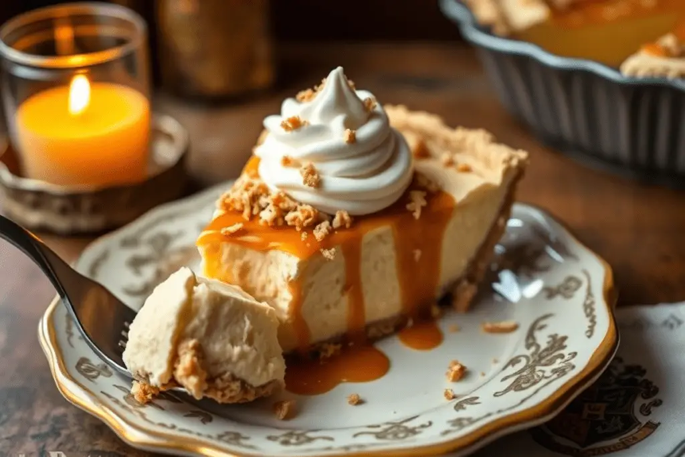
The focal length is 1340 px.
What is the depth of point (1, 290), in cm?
52.0
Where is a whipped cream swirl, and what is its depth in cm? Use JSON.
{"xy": [336, 158], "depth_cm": 47.4}
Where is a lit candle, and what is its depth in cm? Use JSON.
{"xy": [85, 134], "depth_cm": 55.8}
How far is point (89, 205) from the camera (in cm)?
54.3
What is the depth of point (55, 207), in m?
0.54
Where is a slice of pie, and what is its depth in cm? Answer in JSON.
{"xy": [360, 216], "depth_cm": 47.7}
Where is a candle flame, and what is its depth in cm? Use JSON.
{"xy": [79, 94], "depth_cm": 56.0}
